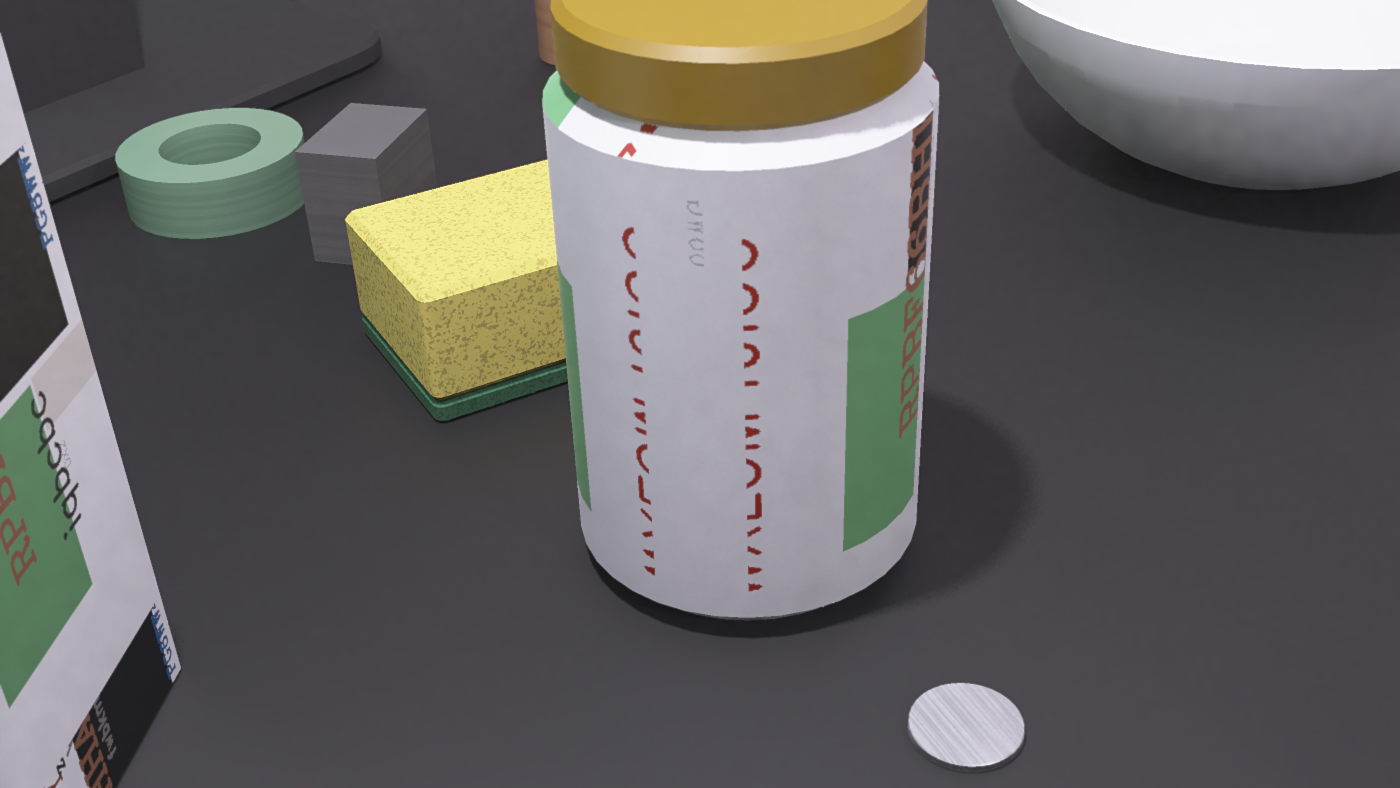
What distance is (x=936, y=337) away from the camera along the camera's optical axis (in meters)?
0.42

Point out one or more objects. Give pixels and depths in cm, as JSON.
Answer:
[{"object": "coin", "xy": [966, 727], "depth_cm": 30.0}, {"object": "block", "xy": [361, 169], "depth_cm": 45.1}]

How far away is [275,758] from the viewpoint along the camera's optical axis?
0.990ft

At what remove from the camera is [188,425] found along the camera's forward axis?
0.40 meters

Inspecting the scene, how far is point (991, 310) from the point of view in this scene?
1.430 feet

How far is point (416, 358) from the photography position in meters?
0.40

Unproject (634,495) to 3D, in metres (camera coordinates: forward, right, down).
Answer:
(0.316, -0.013, 0.020)

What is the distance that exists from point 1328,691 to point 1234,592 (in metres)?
0.03

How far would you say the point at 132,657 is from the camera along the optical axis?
301 mm

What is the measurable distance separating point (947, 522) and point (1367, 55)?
299 mm

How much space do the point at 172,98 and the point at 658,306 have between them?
1.113ft

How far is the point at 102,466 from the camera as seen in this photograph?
287 millimetres

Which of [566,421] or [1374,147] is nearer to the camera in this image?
[566,421]

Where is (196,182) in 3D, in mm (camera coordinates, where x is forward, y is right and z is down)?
(478, -153, -64)

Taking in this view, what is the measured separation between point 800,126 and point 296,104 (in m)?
0.35

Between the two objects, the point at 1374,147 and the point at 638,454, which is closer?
the point at 638,454

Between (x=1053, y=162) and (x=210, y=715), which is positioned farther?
(x=1053, y=162)

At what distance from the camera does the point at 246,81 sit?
22.50 inches
